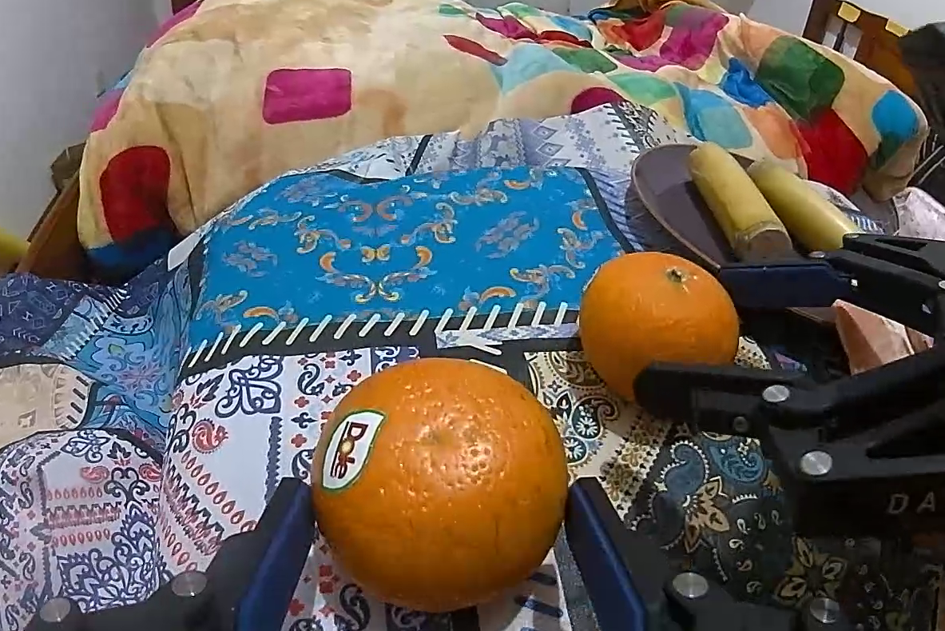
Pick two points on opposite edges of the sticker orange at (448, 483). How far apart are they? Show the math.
True span ≈ 5.7 cm
Edge pixels: (312, 496), (567, 473)
Span in pixels = √((567 − 312)² + (496 − 473)²) = 256 px
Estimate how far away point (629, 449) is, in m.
0.165
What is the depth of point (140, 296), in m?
0.417
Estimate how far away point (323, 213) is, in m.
0.249
